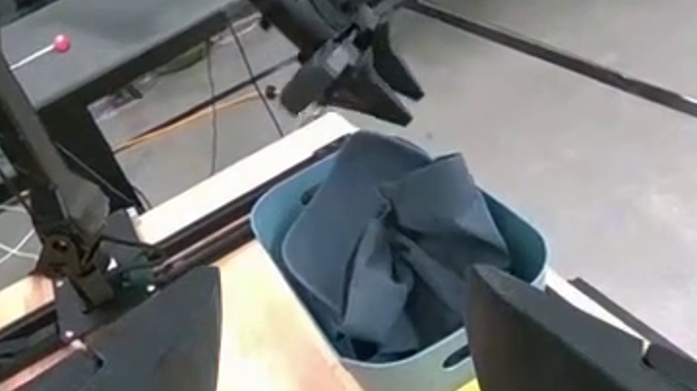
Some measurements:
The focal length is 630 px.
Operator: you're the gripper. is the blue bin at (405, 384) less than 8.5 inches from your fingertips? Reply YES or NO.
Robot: NO
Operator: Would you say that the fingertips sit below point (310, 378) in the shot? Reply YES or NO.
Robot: NO
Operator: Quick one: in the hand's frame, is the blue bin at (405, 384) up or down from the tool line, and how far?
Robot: 9.8 inches down
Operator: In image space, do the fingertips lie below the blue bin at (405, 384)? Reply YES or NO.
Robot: NO
